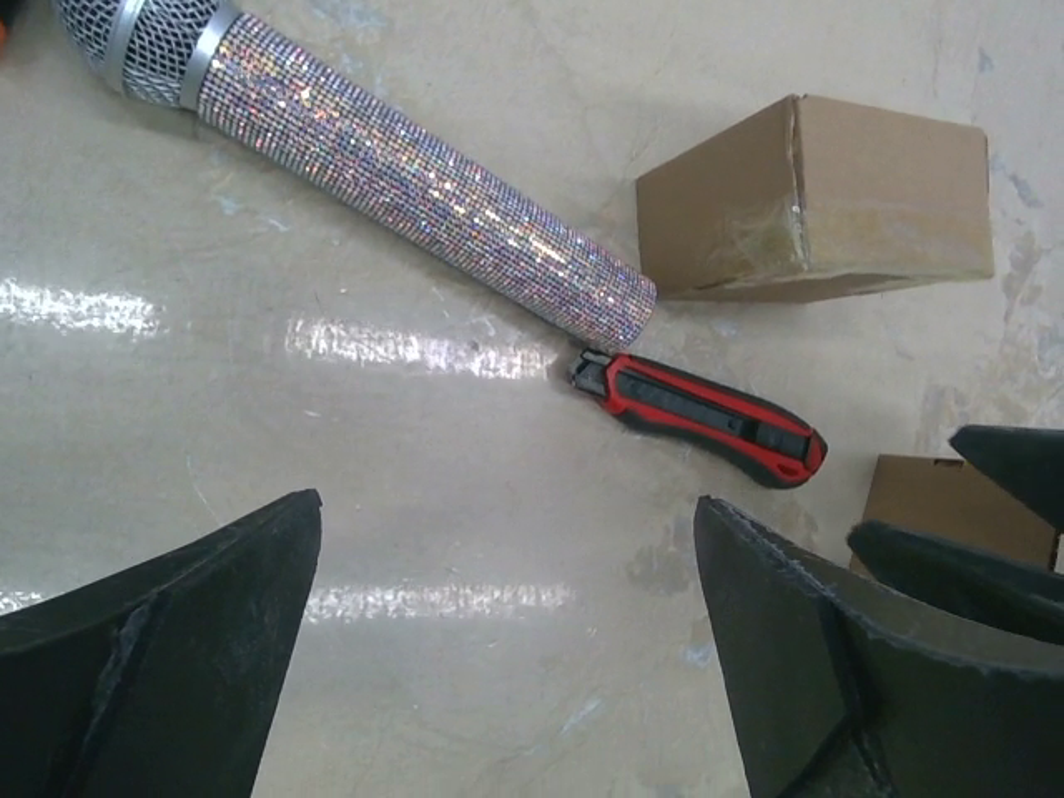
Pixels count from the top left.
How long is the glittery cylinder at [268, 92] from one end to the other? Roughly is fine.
About 18 cm.
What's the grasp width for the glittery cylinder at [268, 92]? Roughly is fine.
About 4 cm.
